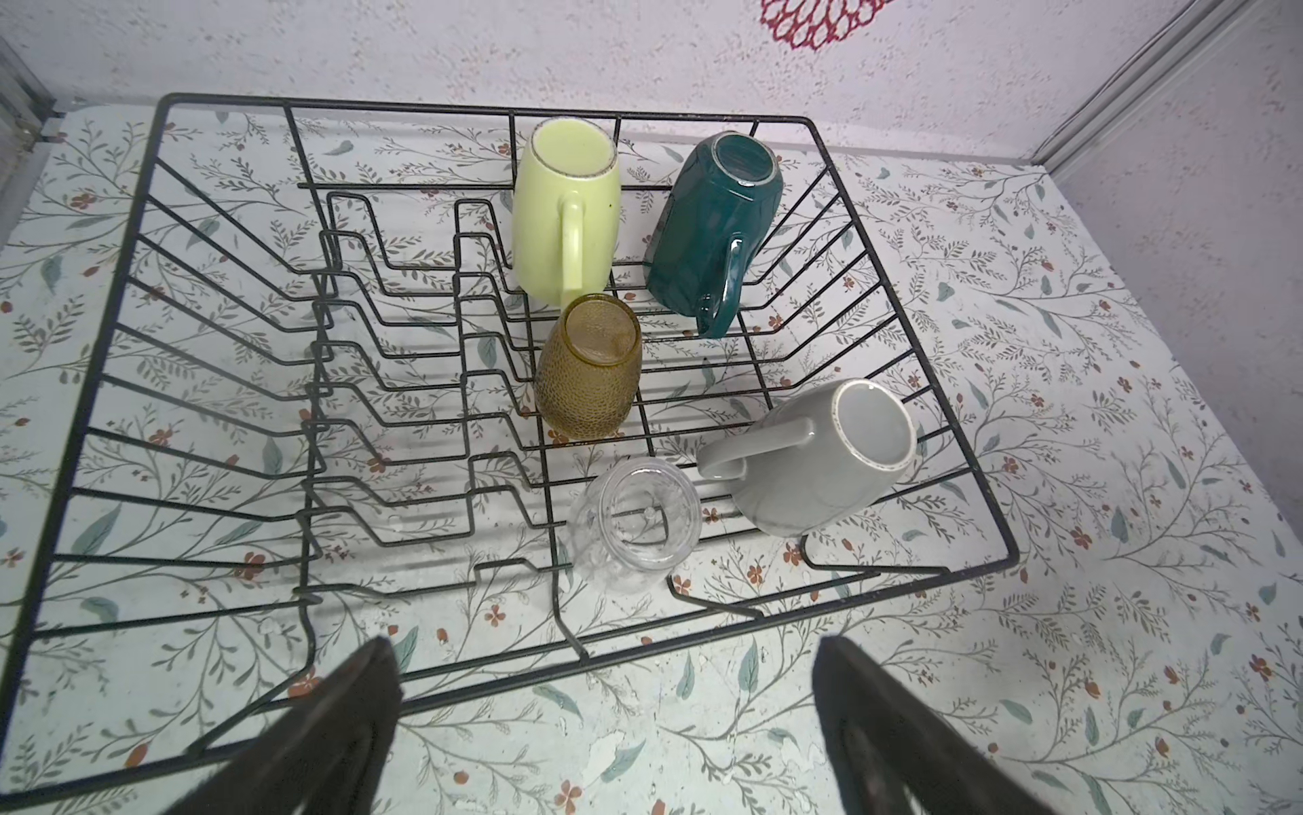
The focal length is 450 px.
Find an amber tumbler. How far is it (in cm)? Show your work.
Location: (590, 360)
Edges: (574, 439), (604, 294)
Apparent size = √((604 - 574)² + (439 - 294)²) = 148 px
True size ≈ 9.5 cm
Depth = focal length × true size / apparent size = 450 × 9.5 / 148 = 28.9 cm
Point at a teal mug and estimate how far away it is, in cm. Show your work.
Location: (721, 208)
Edges: (662, 211), (757, 249)
Apparent size = √((757 - 662)² + (249 - 211)²) = 102 px
True size ≈ 7.4 cm
Depth = focal length × true size / apparent size = 450 × 7.4 / 102 = 32.6 cm
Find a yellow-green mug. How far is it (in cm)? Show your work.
Location: (567, 179)
Edges: (512, 211), (619, 213)
Apparent size = √((619 - 512)² + (213 - 211)²) = 107 px
True size ≈ 7.3 cm
Depth = focal length × true size / apparent size = 450 × 7.3 / 107 = 30.7 cm
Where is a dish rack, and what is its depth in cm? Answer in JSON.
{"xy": [319, 485], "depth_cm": 31.0}
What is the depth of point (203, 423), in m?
0.31
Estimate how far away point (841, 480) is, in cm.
25.2
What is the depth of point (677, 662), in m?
0.30
